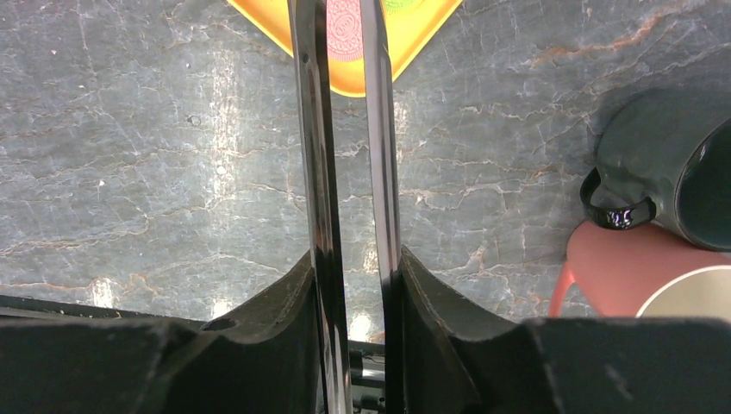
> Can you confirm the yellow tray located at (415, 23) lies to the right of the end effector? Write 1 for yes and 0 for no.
1
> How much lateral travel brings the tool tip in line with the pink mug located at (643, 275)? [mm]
right 173 mm
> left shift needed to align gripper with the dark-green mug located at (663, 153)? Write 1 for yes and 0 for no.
0
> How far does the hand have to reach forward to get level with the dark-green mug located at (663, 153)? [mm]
79 mm
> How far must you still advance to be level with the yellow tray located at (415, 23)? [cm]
17.0 cm
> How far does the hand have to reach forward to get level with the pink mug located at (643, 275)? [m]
0.028 m
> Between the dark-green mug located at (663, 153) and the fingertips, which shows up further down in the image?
the fingertips
